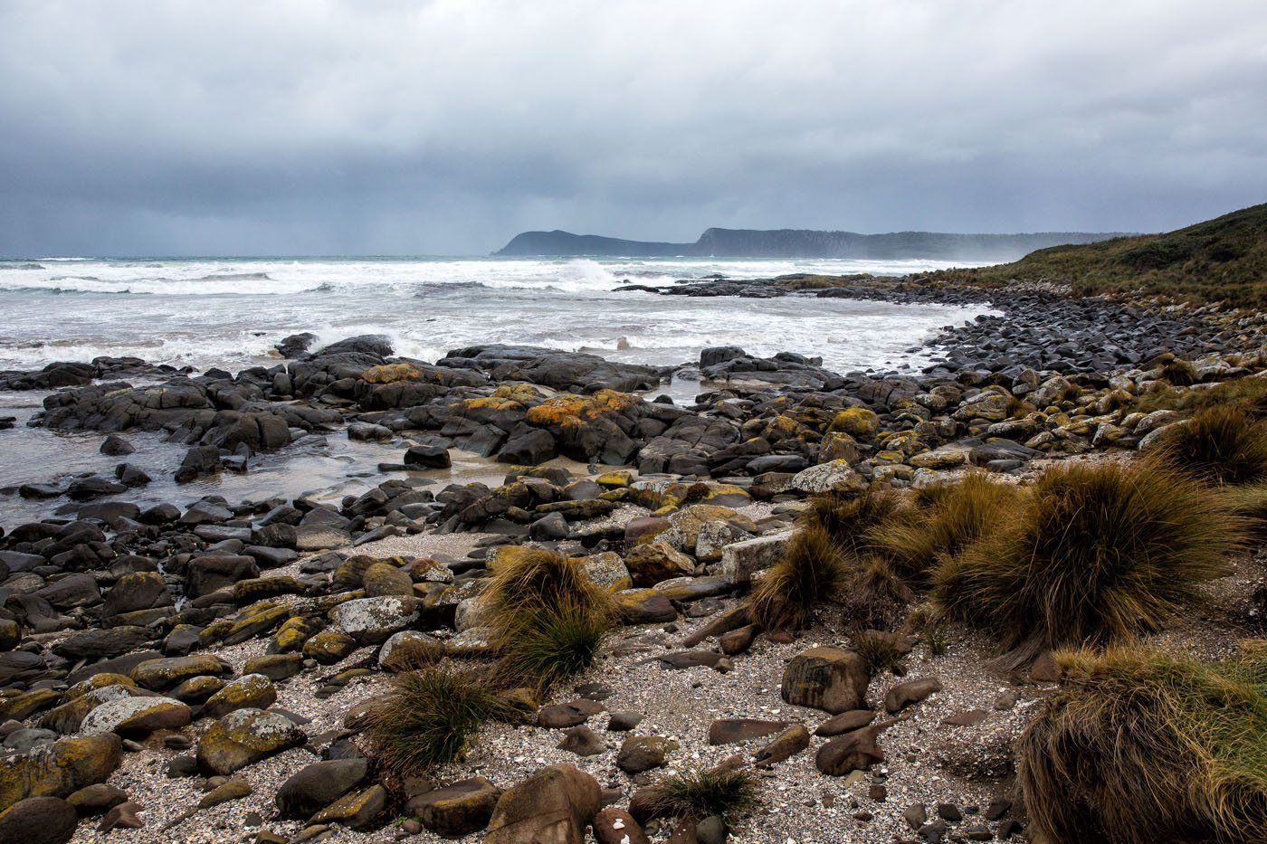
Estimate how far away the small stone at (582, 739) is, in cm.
362.1
